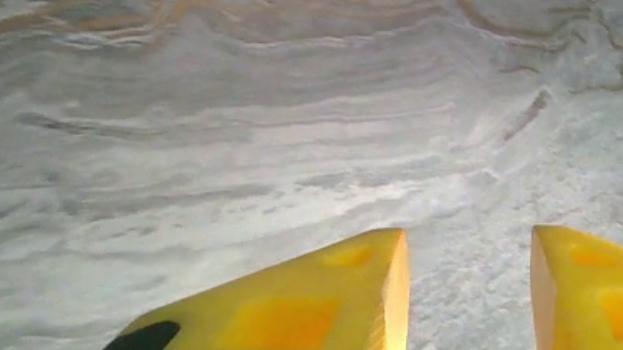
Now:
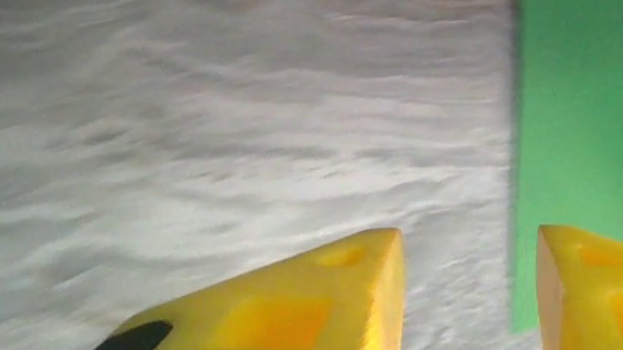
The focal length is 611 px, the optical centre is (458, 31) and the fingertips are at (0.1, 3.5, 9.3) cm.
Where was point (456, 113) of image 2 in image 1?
[410, 126]
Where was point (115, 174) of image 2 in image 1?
[22, 246]
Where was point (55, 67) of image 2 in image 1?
out of view
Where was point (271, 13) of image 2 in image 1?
[178, 54]
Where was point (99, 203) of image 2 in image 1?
[9, 278]
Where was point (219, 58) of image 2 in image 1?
[124, 110]
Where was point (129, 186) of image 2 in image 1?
[40, 256]
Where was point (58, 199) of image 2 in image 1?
out of view
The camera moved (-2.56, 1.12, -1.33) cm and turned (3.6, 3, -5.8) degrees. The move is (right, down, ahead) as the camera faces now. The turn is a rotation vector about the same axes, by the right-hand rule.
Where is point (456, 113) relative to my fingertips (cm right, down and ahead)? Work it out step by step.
In image 1: (410, 126)
Lens distortion: small
Without the rotation = (410, 126) rotated by (-3.6, -3, 5.8) degrees = (365, 159)
Shift in x = 365 − 456 = -91 px
Pixels from centre = 365 − 458 = -93 px
Depth = (focal length × move right − pixels from centre × move ahead) ÷ shift = (611 × (-2.56) − (-93) × (-1.33)) ÷ (-91) = (-1564.16 − 123.69) ÷ (-91) = -1687.85 ÷ (-91) = 18.5 cm
Right of the camera = (x − centre x) × depth ÷ focal length = (456 − 458) × 18.5 ÷ 611 = -0.1 cm
Down from the camera = (y − centre y) × depth ÷ focal length = (113 − 31) × 18.5 ÷ 611 = 2.5 cm
Offset = (right, down, depth) − fingertips = (-0.1, 2.5, 18.5) − (0.1, 3.5, 9.3) = (-0.2, -1.0, 9.2) cm
Between the fingers? no
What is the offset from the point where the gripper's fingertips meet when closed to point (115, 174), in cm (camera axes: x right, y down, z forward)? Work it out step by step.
In image 1: (22, 246)
Lens distortion: small
Without the rotation = (22, 246) rotated by (-3.6, -3, 5.8) degrees = (-62, 250)
Shift in x = -62 − 115 = -177 px
Pixels from centre = -62 − 458 = -520 px
Depth = (focal length × move right − pixels from centre × move ahead) ÷ shift = (611 × (-2.56) − (-520) × (-1.33)) ÷ (-177) = (-1564.16 − 691.6) ÷ (-177) = -2255.76 ÷ (-177) = 12.7 cm
Right of the camera = (x − centre x) × depth ÷ focal length = (115 − 458) × 12.7 ÷ 611 = -7.1 cm
Down from the camera = (y − centre y) × depth ÷ focal length = (174 − 31) × 12.7 ÷ 611 = 3.0 cm
Offset = (right, down, depth) − fingertips = (-7.1, 3.0, 12.7) − (0.1, 3.5, 9.3) = (-7.2, -0.5, 3.4) cm
Between the fingers? no
